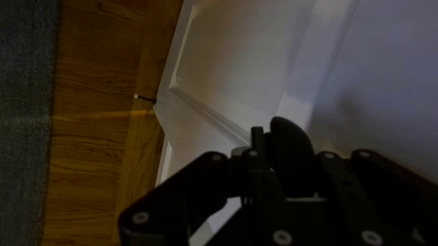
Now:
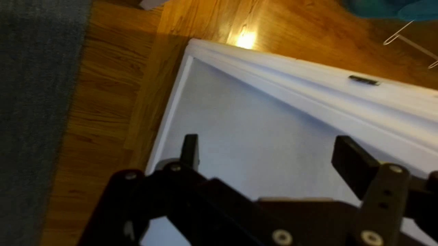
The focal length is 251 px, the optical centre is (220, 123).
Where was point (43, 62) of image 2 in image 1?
[6, 171]
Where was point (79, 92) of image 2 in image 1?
[51, 194]
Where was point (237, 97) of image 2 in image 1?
hidden
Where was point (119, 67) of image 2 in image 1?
[94, 158]
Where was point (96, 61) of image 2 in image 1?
[67, 158]
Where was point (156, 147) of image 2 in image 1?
hidden
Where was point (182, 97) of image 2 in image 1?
hidden
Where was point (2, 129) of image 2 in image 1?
out of view
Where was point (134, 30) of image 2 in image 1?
[106, 117]
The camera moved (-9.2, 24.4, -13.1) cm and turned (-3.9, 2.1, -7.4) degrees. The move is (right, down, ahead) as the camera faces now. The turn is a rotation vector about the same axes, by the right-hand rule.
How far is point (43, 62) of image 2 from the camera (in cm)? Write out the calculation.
Match in image 1: (6, 171)
Lens distortion: small
With the camera's turn undone = (6, 171) rotated by (3.9, -2.1, 7.4) degrees = (-12, 126)
Shift in y = 126 - 62 = 64 px
Pixels from centre = 126 - 123 = 3 px
Depth = (focal length · move down - pixels from centre · move ahead) / shift = (251 · 24.4 - 3 · (-13.1)) / 64 = (6124.4 - (-39.3)) / 64 = 6163.7 / 64 = 96.3 cm
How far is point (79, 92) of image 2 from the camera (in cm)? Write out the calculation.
Match in image 1: (51, 194)
Lens distortion: small
With the camera's turn undone = (51, 194) rotated by (3.9, -2.1, 7.4) degrees = (33, 154)
Shift in y = 154 - 92 = 62 px
Pixels from centre = 154 - 123 = 31 px
Depth = (focal length · move down - pixels from centre · move ahead) / shift = (251 · 24.4 - 31 · (-13.1)) / 62 = (6124.4 - (-406.1)) / 62 = 6530.5 / 62 = 105.3 cm
